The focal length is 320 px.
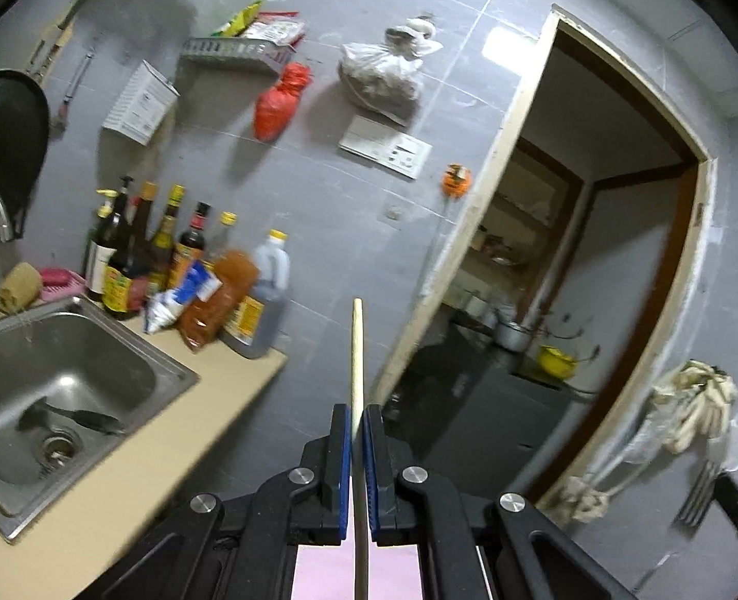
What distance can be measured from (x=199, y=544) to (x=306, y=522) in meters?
0.027

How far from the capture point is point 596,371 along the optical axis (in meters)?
1.071

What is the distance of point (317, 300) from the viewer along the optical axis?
0.678 meters

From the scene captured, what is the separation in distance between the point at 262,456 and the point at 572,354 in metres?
1.398

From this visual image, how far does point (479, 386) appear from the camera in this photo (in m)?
1.056

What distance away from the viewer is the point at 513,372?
1075mm

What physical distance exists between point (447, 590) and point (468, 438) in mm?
1224

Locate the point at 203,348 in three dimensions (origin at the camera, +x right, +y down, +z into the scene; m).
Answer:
(-0.323, 0.089, 0.555)

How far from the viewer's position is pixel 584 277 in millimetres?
1435

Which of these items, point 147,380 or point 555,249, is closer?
point 147,380

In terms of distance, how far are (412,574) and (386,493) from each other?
0.356 m

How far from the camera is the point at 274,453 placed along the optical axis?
75.7 cm

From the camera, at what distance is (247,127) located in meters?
0.618

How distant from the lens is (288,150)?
0.624m

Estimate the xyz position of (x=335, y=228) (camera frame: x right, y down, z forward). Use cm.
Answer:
(-6.9, -14.9, 64.8)

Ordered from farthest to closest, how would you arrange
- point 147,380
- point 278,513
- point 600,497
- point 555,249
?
point 555,249
point 600,497
point 147,380
point 278,513

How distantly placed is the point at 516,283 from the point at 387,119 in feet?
5.486

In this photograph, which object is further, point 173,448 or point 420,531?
point 173,448

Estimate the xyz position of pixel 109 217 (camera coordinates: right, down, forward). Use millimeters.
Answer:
(-519, -186, 468)

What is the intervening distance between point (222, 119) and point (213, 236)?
0.975ft

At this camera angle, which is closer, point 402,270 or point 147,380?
point 147,380

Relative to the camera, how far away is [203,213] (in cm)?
61.0

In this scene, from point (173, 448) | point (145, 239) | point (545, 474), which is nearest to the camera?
point (173, 448)
